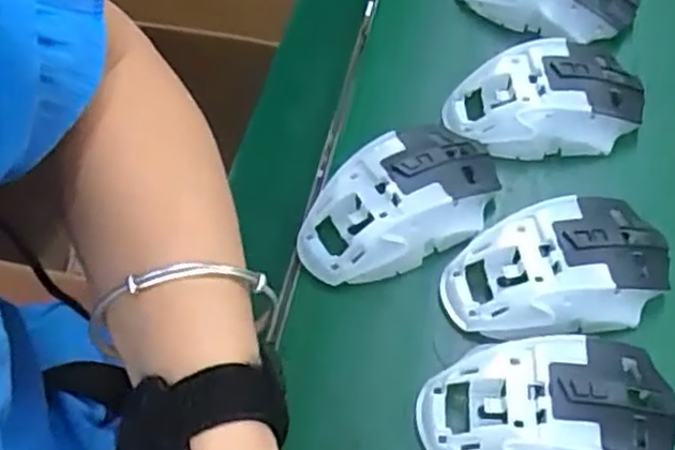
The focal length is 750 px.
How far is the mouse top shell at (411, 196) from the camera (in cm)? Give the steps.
Opposite edges: (297, 257), (487, 153)
Physical size ≈ 11.5 cm
Size in the image = √((487 − 297)² + (257 − 153)²) = 217 px
Distance = focal length × physical size / size in the image = 750 × 11.5 / 217 = 39.7 cm
